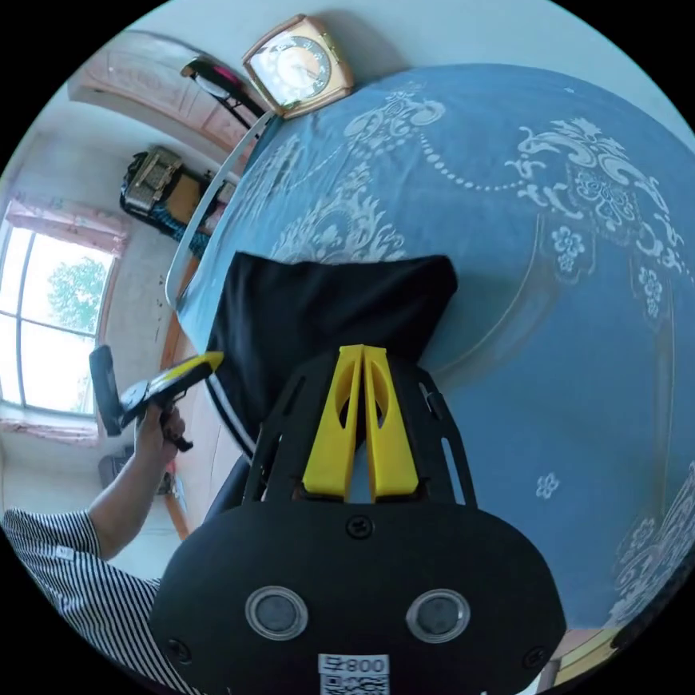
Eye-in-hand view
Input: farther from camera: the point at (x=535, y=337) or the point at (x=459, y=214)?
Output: The point at (x=459, y=214).
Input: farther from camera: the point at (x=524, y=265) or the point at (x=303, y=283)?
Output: The point at (x=303, y=283).
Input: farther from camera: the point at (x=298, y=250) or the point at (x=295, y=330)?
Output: The point at (x=298, y=250).
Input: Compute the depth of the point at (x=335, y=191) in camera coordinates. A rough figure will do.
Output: 14 inches.
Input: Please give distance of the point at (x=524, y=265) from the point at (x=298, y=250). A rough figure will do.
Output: 14 inches.
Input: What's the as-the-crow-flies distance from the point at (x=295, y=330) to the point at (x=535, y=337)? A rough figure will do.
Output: 11 inches.
